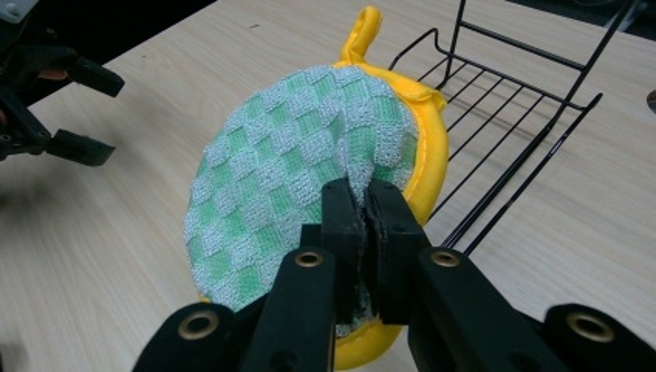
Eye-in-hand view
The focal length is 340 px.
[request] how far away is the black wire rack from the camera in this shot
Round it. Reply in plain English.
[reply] The camera is 12 inches from the black wire rack.
